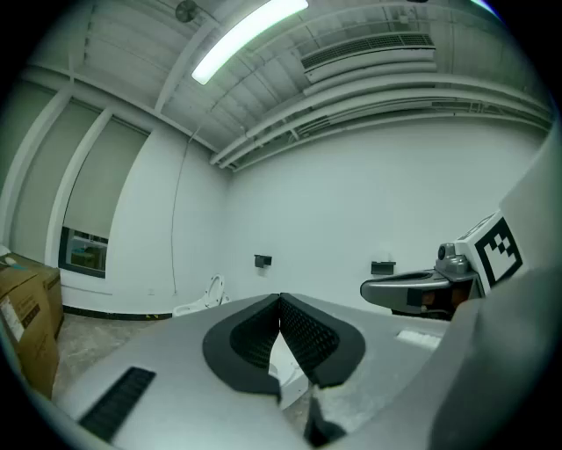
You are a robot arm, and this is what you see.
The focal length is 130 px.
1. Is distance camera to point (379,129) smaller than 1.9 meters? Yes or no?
yes
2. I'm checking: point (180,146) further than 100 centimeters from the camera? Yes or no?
yes
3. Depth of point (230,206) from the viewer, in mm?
2206
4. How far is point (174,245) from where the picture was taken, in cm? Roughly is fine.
158
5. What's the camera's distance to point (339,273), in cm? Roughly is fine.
104
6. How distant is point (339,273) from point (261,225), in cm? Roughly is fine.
107
